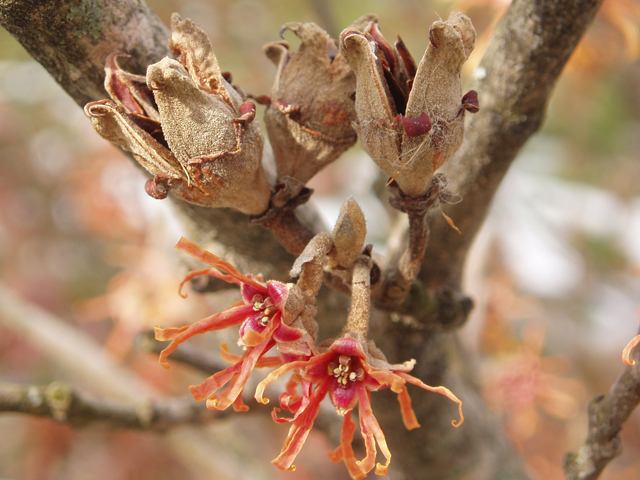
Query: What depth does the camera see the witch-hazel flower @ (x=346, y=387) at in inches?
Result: 2.1 inches
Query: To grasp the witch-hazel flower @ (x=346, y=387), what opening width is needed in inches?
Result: 0.7 inches
